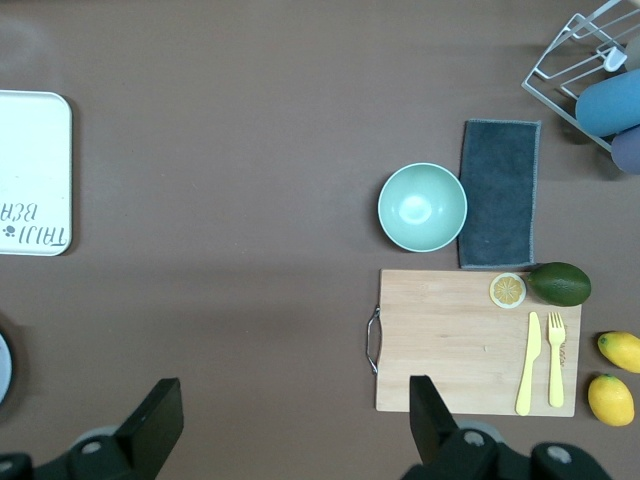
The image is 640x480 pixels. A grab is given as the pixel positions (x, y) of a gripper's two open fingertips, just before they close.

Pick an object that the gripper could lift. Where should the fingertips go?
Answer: [[547, 309], [564, 256]]

